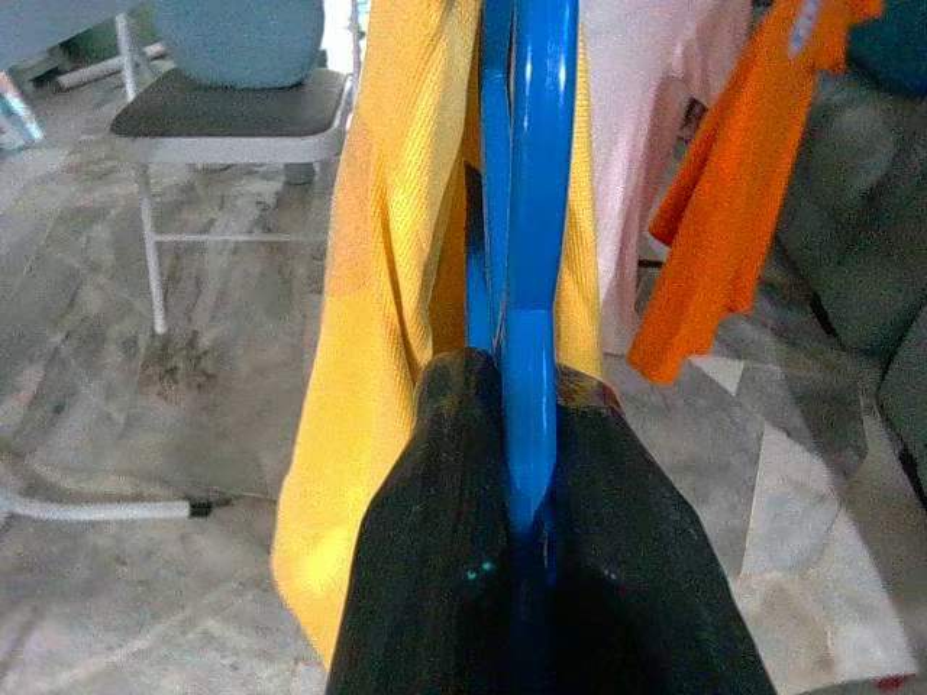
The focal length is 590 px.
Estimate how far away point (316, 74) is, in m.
1.109
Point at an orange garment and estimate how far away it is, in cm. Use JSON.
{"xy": [726, 188], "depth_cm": 74.0}
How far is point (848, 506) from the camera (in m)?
0.963
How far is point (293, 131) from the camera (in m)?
0.934
